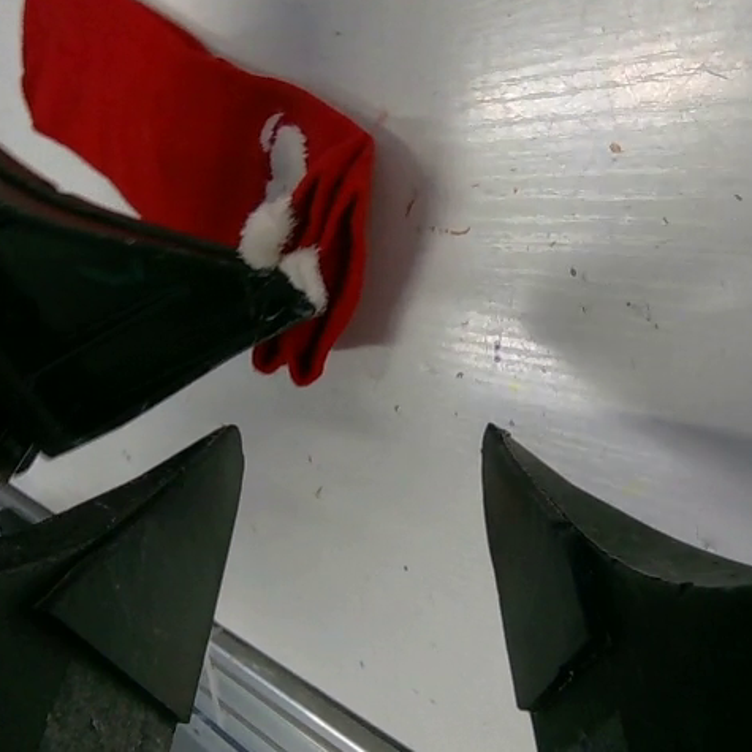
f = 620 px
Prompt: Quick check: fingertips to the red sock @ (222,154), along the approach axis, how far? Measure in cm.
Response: approx. 12.5cm

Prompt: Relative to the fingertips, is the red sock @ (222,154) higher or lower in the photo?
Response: higher

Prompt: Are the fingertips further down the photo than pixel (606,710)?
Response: no

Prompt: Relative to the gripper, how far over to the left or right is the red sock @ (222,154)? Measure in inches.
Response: 2.1in left

